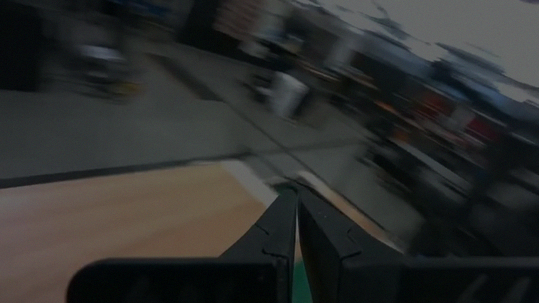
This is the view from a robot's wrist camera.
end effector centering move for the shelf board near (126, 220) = Left 154 mm and down 97 mm
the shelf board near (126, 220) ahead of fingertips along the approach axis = 132 mm
